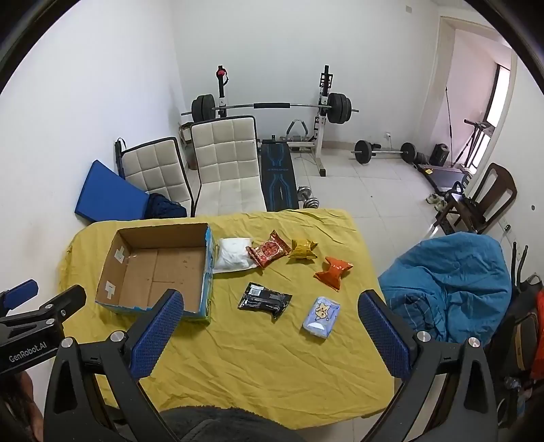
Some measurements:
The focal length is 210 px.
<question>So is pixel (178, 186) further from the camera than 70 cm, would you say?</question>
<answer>yes</answer>
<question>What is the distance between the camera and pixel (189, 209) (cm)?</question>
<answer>120.7</answer>
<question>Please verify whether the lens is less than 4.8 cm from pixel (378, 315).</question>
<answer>no</answer>
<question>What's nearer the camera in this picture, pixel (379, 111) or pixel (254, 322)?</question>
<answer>pixel (254, 322)</answer>
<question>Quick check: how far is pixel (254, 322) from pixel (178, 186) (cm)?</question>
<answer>98.5</answer>
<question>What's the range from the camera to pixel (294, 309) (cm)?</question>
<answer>52.7</answer>
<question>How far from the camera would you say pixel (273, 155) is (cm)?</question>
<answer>196.3</answer>
